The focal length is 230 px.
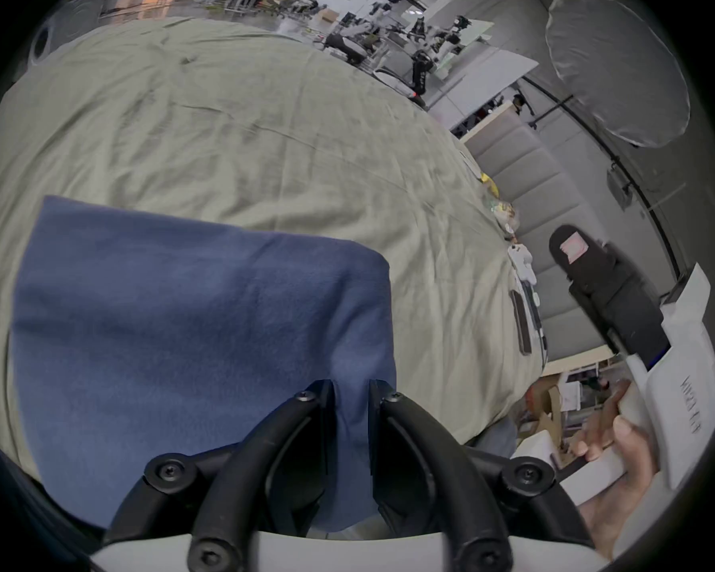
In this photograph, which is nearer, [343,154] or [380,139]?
[343,154]

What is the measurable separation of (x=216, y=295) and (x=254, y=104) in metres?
0.274

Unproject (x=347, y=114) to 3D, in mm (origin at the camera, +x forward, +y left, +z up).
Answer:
(349, 17, 322)

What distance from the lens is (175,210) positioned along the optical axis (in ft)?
0.427

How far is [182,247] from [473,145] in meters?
1.275

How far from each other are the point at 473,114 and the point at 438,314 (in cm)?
286.6

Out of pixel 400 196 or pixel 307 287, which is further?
pixel 400 196

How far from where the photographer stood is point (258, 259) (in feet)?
0.482

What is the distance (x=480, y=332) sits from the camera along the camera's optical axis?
31.9cm

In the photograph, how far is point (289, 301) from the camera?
146 millimetres

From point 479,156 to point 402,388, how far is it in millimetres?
1155

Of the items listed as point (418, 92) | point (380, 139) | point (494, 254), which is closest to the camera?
point (380, 139)

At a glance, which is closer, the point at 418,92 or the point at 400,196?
the point at 400,196

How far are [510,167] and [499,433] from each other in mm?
995

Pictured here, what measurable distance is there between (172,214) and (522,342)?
62.9 centimetres

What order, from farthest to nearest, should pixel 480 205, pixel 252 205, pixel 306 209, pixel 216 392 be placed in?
1. pixel 480 205
2. pixel 306 209
3. pixel 252 205
4. pixel 216 392

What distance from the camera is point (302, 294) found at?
0.151m

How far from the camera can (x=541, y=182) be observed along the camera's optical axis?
0.644 metres

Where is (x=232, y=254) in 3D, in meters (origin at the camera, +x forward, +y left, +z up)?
(0.139, 0.085, 0.022)

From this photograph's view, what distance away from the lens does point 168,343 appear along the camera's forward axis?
10.0 cm

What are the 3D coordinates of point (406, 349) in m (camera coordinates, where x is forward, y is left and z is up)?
(0.215, -0.048, -0.063)

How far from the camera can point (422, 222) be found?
0.331m

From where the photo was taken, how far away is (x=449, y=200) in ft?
1.486
